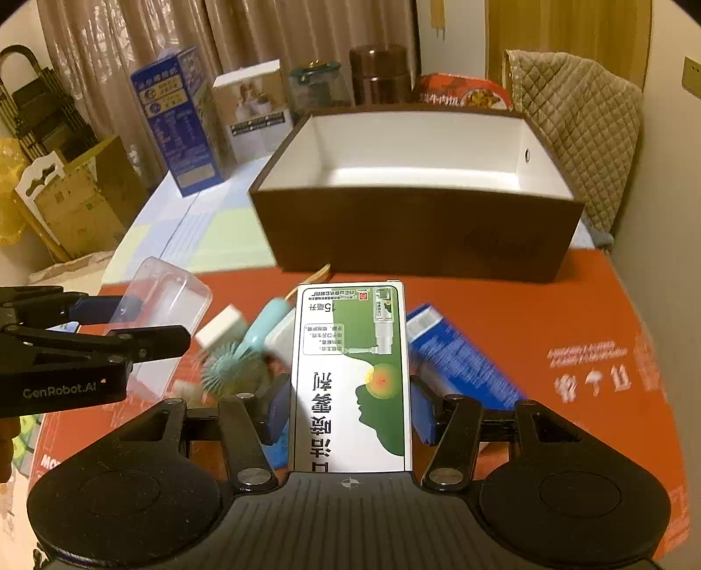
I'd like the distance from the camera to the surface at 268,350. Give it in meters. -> Its depth is about 0.287m.
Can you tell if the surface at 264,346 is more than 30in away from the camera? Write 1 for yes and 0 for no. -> 0
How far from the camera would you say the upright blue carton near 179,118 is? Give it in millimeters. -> Its depth is about 442mm.
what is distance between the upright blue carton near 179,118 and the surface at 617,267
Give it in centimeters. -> The distance is about 121.8cm.
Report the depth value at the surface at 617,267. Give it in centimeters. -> Estimated at 78.5cm.
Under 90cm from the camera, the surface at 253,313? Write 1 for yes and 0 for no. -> 1
